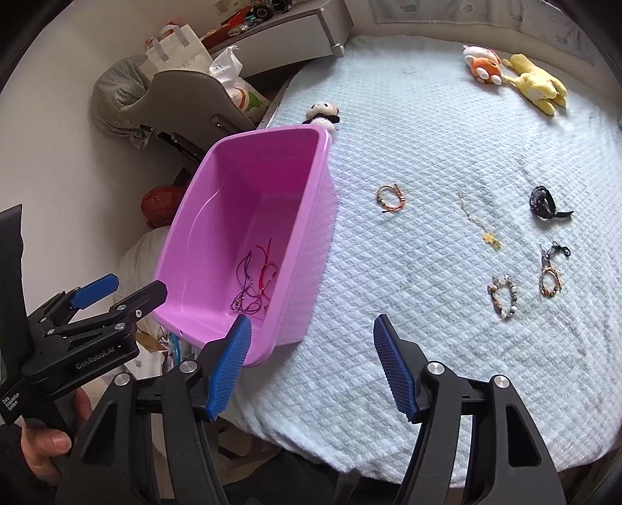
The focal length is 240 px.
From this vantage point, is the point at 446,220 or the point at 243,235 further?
the point at 243,235

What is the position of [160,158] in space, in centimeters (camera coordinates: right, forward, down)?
(-85.4, 105.2, -60.4)

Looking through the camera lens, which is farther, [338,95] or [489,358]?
[338,95]

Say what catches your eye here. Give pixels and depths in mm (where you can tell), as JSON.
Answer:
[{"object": "orange cord bracelet", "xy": [390, 198]}, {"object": "pale beaded bracelet", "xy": [504, 296]}, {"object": "black watch", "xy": [544, 201]}, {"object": "yellow pendant", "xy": [488, 239], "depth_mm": 354}, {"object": "panda plush", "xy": [322, 112], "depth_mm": 532}, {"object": "brown beaded bracelet", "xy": [550, 281]}]

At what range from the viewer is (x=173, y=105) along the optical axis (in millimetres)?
545

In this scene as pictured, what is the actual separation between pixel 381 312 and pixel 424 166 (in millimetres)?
317

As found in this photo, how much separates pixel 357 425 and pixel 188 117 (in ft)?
3.23

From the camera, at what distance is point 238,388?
1.412 ft

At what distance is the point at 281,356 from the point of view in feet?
1.39

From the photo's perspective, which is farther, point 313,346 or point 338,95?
point 338,95

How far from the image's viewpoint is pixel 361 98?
0.56 m

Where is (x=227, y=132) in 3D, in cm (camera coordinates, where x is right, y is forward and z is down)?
(-29.8, 70.9, -46.6)

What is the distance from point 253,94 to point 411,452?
1.10 meters

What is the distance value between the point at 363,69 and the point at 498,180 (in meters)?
0.59

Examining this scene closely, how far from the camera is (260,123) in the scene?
70.8 cm

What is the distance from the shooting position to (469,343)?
1.043 feet

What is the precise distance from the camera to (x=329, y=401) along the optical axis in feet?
1.21

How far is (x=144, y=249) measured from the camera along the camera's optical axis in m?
0.83
